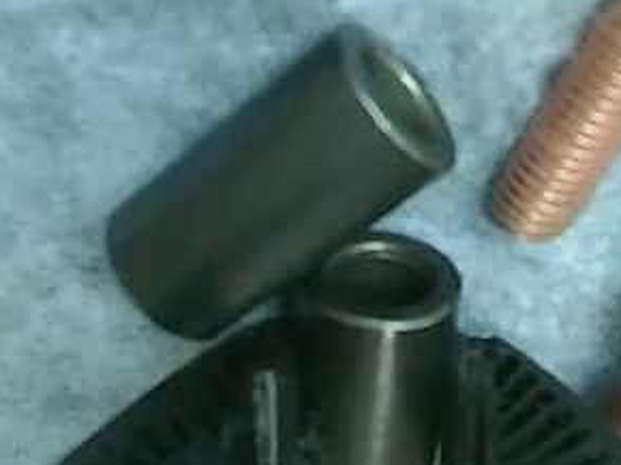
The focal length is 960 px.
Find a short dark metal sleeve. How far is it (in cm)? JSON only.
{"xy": [343, 136], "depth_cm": 9.0}
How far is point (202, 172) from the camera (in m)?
0.10
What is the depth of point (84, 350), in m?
0.12
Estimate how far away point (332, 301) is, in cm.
10.1
